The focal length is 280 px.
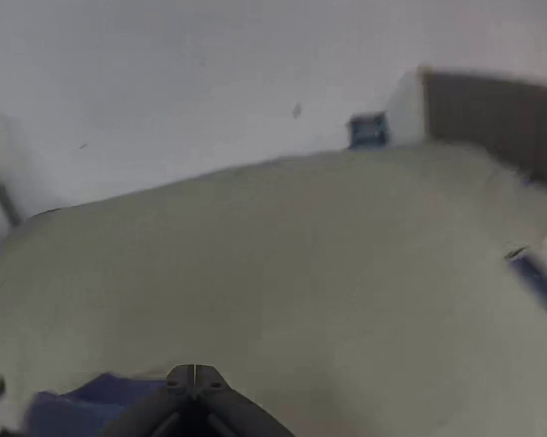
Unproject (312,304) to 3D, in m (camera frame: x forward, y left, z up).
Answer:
(0.402, -0.060, -0.123)

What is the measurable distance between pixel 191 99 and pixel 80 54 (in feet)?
1.838

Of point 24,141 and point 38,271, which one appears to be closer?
point 38,271

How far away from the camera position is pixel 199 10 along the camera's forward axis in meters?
0.936

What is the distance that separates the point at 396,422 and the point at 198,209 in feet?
2.270

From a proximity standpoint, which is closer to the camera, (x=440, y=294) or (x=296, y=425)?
(x=296, y=425)

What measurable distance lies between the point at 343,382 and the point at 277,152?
41.23 inches

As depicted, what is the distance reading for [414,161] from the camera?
896mm

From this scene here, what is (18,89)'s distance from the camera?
2.932 feet

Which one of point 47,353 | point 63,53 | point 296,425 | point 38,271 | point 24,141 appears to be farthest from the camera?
point 24,141

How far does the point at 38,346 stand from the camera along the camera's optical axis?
0.337m

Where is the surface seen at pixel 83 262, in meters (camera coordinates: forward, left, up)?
(0.585, 0.466, -0.106)

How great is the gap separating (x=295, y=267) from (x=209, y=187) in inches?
22.63

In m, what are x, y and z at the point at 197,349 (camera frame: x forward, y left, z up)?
(0.339, 0.094, -0.175)

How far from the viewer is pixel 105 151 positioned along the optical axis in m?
1.111

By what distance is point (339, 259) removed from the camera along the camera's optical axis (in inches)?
19.16

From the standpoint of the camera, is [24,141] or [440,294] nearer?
[440,294]

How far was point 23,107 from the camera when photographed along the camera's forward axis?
3.078 feet

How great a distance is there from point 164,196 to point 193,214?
0.285 m

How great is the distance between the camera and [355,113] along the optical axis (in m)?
1.192

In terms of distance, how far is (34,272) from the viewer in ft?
1.874

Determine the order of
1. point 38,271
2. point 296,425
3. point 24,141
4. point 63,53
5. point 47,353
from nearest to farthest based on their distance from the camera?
point 296,425
point 47,353
point 38,271
point 63,53
point 24,141

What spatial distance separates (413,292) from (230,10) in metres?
1.154
